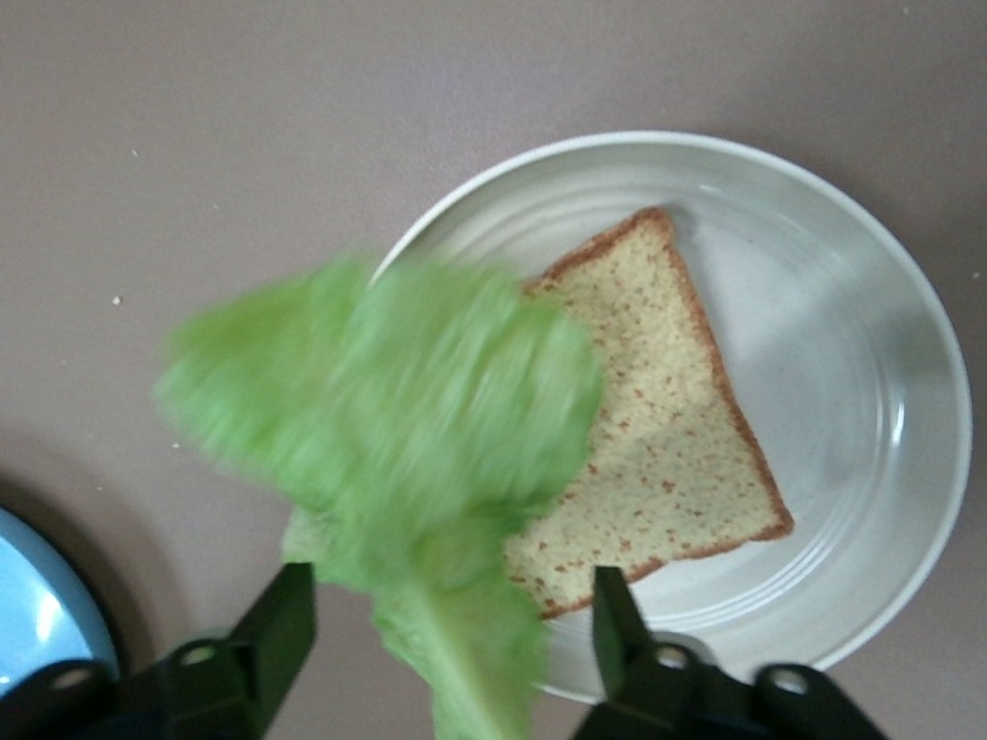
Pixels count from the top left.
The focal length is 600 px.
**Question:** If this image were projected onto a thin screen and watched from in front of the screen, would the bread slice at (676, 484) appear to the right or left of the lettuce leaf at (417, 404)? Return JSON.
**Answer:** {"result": "right"}

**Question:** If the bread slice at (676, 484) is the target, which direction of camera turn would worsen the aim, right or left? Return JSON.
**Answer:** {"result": "left"}

